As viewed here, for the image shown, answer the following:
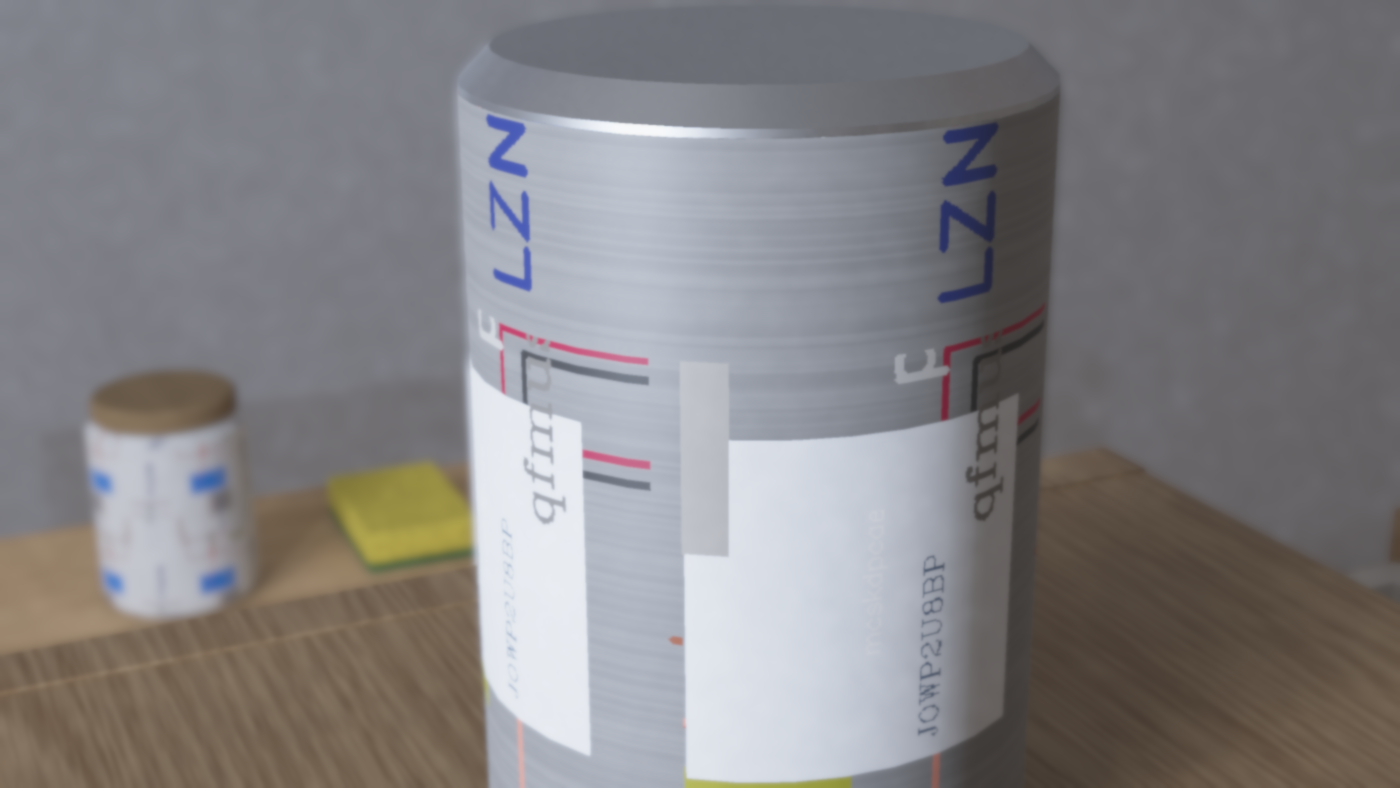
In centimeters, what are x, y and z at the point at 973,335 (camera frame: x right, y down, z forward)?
(3.1, -0.7, 21.8)

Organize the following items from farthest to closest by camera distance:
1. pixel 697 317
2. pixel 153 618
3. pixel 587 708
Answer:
1. pixel 153 618
2. pixel 587 708
3. pixel 697 317

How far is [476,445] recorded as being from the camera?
242 millimetres

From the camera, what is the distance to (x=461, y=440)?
261.7cm

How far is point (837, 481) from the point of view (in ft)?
0.707

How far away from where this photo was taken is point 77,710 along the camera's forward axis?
0.996ft

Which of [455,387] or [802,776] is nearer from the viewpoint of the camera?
[802,776]

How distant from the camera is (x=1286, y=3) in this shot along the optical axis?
118.31 inches

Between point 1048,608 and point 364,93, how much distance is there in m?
2.178

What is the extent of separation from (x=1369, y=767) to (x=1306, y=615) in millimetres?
52

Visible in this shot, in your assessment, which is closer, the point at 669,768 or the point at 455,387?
the point at 669,768

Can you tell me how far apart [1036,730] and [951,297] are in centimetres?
10.5

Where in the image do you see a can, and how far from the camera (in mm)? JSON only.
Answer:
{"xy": [757, 393], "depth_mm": 211}

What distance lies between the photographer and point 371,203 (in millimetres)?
2465

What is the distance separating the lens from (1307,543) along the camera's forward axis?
11.076ft

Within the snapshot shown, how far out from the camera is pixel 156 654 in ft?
1.053

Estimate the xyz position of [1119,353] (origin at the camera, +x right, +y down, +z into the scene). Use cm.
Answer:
(67.1, -6.5, 306.8)

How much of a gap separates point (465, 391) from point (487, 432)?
93.75 inches
